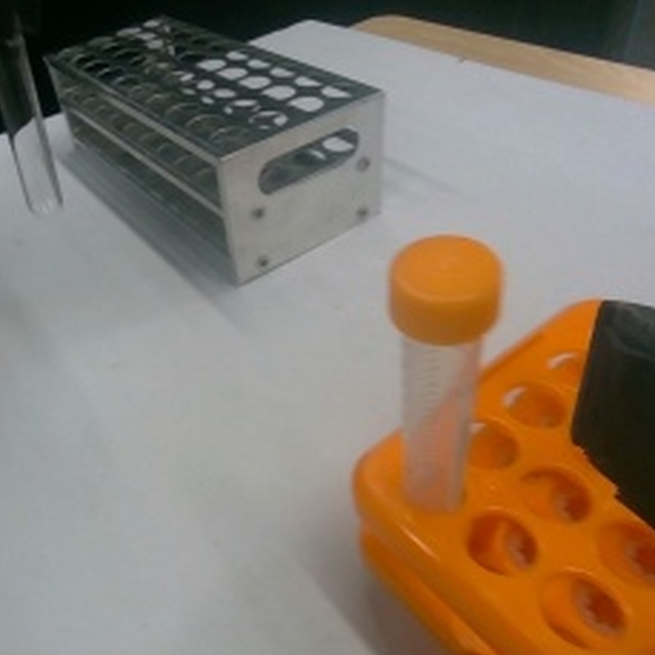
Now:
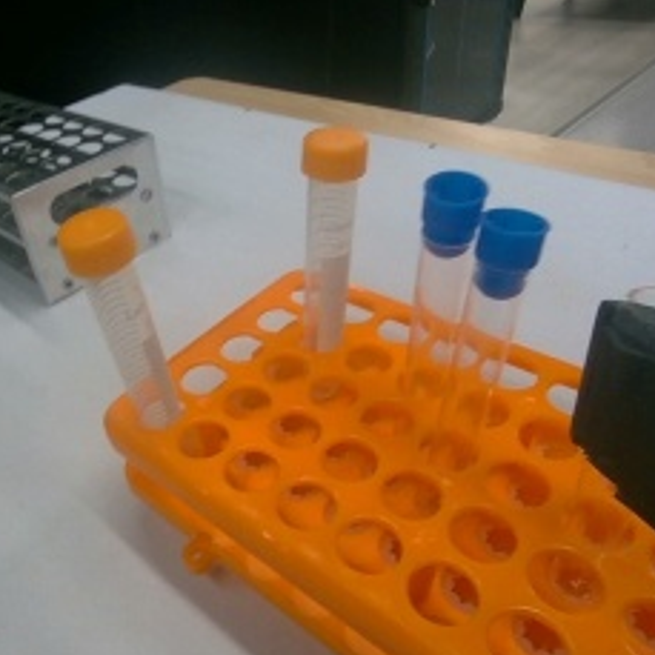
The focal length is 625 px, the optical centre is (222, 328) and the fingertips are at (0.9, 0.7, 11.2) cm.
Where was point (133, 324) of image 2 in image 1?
[458, 403]
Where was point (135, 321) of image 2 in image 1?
[459, 399]
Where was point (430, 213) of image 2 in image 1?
out of view
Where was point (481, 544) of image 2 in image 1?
out of view
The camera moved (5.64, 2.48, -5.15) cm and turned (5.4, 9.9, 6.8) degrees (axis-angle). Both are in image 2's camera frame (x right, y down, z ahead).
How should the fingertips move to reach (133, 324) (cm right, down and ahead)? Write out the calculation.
In image 1: (458, 403)
Lens distortion: small
With the camera's turn undone = (458, 403) rotated by (-5.4, -9.9, -6.8) degrees = (354, 437)
Shift in x = 354 - 133 = 221 px
Pixels from centre = 354 - 222 = 132 px
Depth = (focal length * move right - pixels from centre * move ahead) / shift = (625 * 5.64 - 132 * (-5.15)) / 221 = (3525 - (-679.8)) / 221 = 4204.8 / 221 = 19.0 cm
Right of the camera = (x - centre x) * depth / focal length = (133 - 222) * 19.0 / 625 = -2.7 cm
Down from the camera = (y - centre y) * depth / focal length = (324 - 328) * 19.0 / 625 = -0.1 cm
Offset = (right, down, depth) - fingertips = (-2.7, -0.1, 19.0) - (0.9, 0.7, 11.2) = (-3.6, -0.8, 7.8) cm
Between the fingers? no
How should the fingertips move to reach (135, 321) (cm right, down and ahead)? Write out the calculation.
In image 1: (459, 399)
Lens distortion: small
With the camera's turn undone = (459, 399) rotated by (-5.4, -9.9, -6.8) degrees = (354, 433)
Shift in x = 354 - 135 = 219 px
Pixels from centre = 354 - 222 = 132 px
Depth = (focal length * move right - pixels from centre * move ahead) / shift = (625 * 5.64 - 132 * (-5.15)) / 219 = (3525 - (-679.8)) / 219 = 4204.8 / 219 = 19.2 cm
Right of the camera = (x - centre x) * depth / focal length = (135 - 222) * 19.2 / 625 = -2.7 cm
Down from the camera = (y - centre y) * depth / focal length = (321 - 328) * 19.2 / 625 = -0.2 cm
Offset = (right, down, depth) - fingertips = (-2.7, -0.2, 19.2) - (0.9, 0.7, 11.2) = (-3.6, -0.9, 8.0) cm
Between the fingers? no
